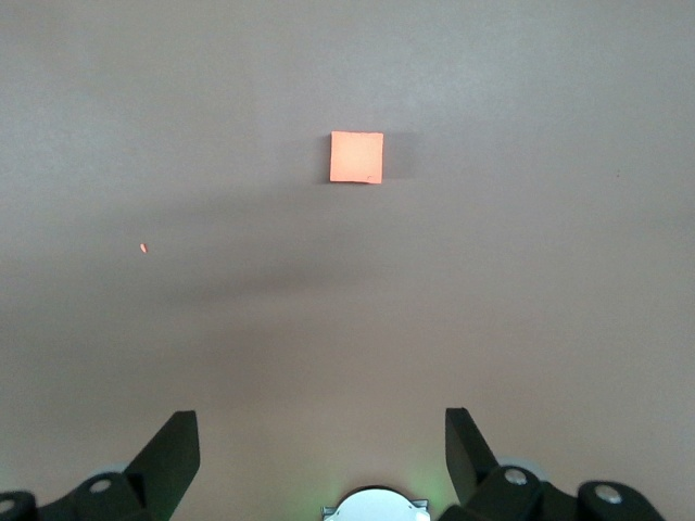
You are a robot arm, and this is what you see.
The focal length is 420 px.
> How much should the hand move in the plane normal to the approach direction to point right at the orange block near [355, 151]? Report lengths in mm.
right 22, up 159
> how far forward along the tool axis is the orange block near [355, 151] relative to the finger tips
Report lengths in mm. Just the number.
409
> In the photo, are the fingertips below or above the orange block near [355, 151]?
below
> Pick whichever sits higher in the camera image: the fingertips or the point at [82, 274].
the point at [82, 274]
